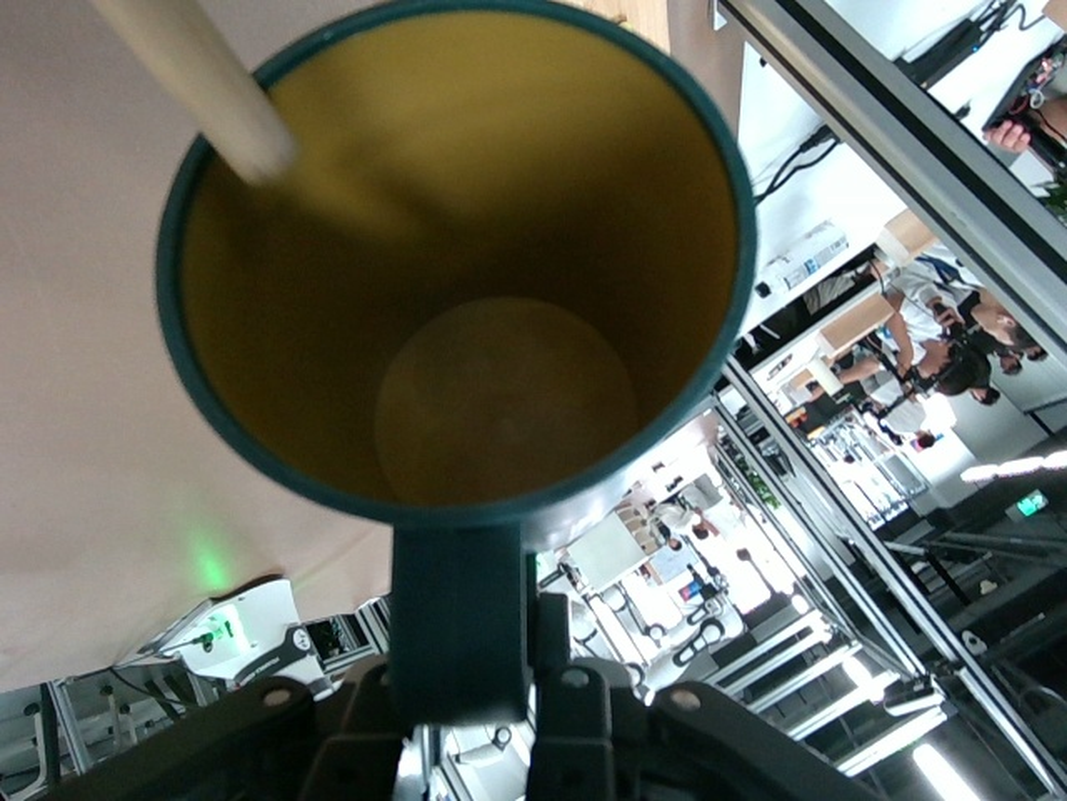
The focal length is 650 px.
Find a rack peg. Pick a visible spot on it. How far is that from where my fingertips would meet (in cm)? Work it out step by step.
Where the fingertips would meet: pixel (498, 652), depth ≈ 16.4 cm
Rack peg: pixel (200, 87), depth ≈ 8.6 cm
Forward = object depth − fingertip depth = 8.6 − 16.4 = -7.8 cm
Right of the fingertips ≈ -3.5 cm
Down from the fingertips ≈ -10.5 cm
Total distance = √(forward² + right² + down²) = √((-7.8)² + (-3.5)² + (-10.5)²) = 13.5 cm
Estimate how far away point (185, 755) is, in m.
0.10
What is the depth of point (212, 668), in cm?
104.4
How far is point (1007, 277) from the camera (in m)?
0.40
